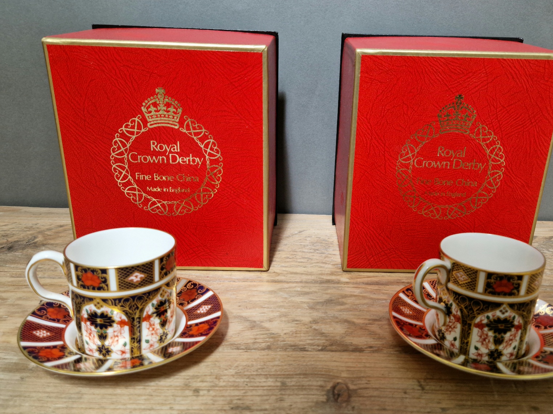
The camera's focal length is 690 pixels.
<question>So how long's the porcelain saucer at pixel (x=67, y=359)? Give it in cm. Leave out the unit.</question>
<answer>11.6</answer>
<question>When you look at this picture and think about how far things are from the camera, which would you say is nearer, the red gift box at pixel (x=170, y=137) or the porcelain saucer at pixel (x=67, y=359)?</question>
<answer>porcelain saucer</answer>
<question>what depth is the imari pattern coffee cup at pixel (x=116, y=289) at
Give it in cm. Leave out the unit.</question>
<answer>37.9</answer>
